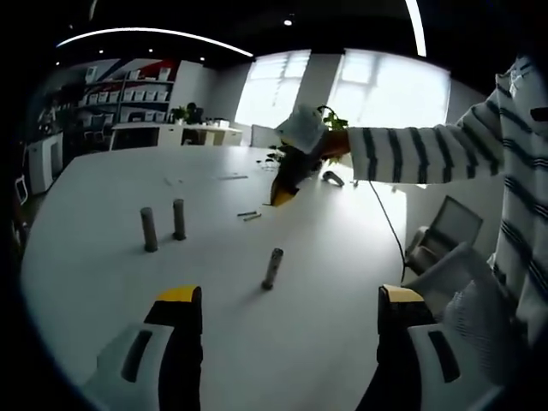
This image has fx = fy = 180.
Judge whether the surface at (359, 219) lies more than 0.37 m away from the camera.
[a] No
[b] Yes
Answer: [b] Yes
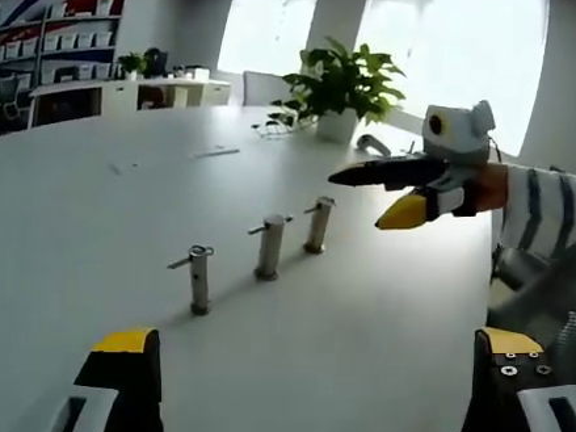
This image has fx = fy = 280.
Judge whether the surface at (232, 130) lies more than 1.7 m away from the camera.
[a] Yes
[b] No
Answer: [b] No
